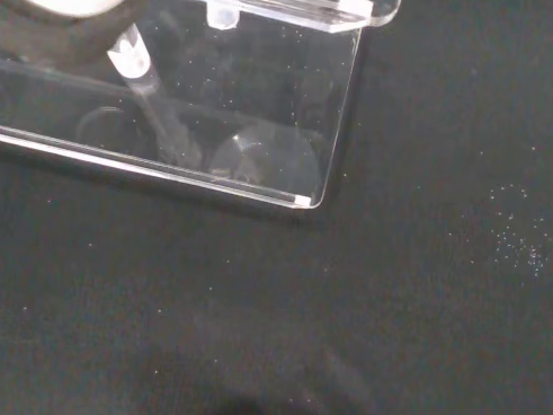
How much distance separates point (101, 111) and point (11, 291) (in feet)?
0.292

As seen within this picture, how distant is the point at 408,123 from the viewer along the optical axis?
12.53 inches

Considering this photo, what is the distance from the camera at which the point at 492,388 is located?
29.8cm

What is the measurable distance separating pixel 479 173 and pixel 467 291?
5.4cm

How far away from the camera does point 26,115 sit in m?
0.318

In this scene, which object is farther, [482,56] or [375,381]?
[482,56]

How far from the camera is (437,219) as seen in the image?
311 millimetres

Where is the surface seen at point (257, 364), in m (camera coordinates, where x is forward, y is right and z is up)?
(0.300, -0.008, -0.068)

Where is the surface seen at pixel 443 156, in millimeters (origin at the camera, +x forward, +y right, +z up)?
(315, 77, 24)

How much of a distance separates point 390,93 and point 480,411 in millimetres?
146

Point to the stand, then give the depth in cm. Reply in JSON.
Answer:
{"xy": [265, 81], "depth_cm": 32.0}

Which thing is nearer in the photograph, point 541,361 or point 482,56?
point 541,361

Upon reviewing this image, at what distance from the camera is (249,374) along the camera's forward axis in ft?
0.981

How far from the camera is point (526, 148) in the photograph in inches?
12.45

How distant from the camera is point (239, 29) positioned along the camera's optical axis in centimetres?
32.4

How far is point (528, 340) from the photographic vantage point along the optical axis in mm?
302

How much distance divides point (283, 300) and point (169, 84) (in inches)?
4.45
